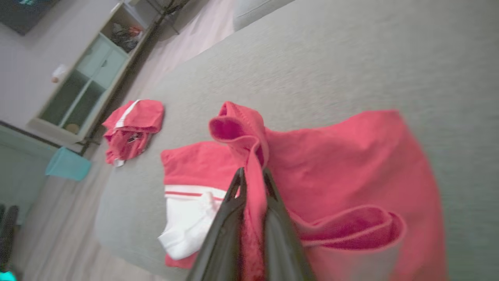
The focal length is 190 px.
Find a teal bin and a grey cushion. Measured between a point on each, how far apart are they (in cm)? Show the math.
Teal bin: pixel (68, 166), depth ~ 153.1 cm
Grey cushion: pixel (338, 57), depth ~ 21.5 cm
Offset across the image ~ 160.0 cm
Depth offset = 153.1 - 21.5 = 131.6 cm
Distance = sqrt(offset across the image**2 + depth offset**2) = sqrt(160.0**2 + 131.6**2) = 207.2 cm
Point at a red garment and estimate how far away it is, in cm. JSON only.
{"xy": [349, 167], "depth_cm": 13.9}
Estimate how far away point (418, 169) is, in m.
0.128
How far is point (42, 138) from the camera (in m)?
1.704
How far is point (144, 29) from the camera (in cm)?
222.6
